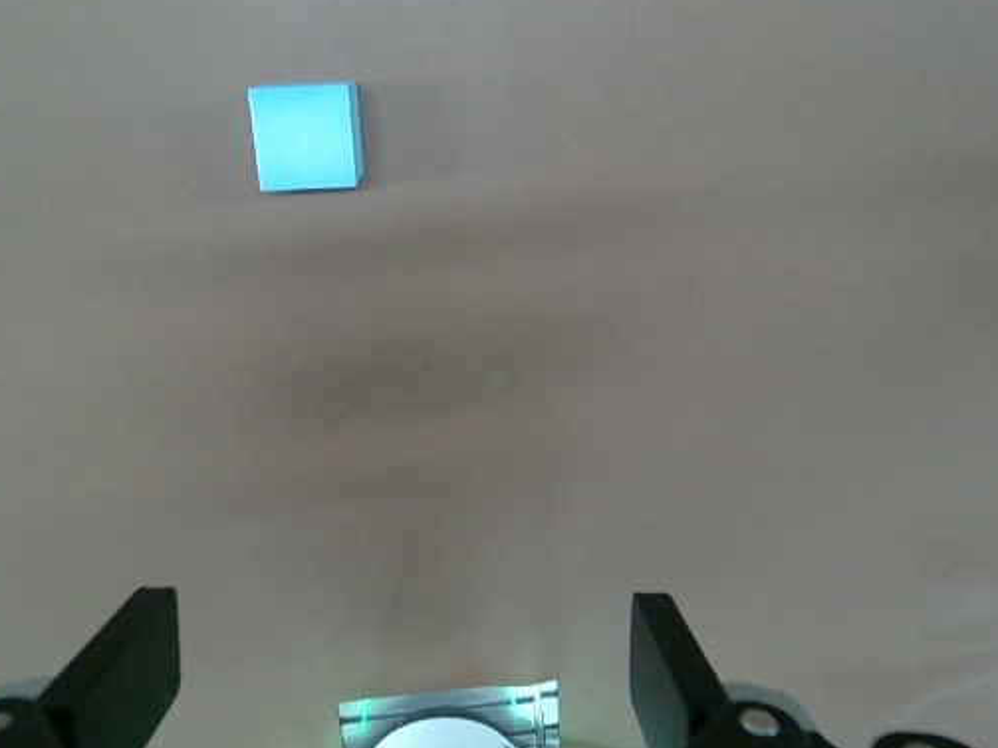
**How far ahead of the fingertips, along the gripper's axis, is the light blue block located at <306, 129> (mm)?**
316 mm

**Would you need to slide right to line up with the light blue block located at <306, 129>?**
No

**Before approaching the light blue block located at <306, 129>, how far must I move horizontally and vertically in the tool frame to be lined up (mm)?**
81 mm to the left; 148 mm up

